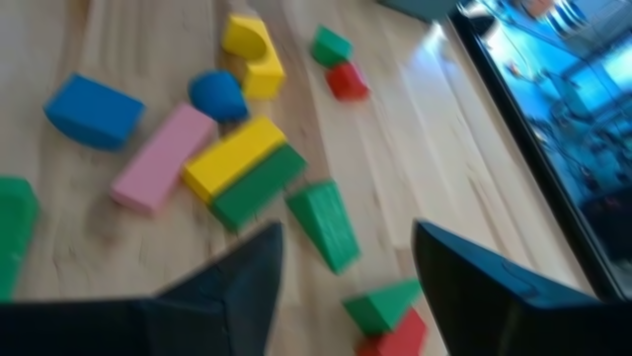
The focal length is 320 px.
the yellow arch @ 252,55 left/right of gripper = Left.
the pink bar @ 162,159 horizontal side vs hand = Left.
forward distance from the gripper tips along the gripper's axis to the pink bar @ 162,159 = 8.5 centimeters.
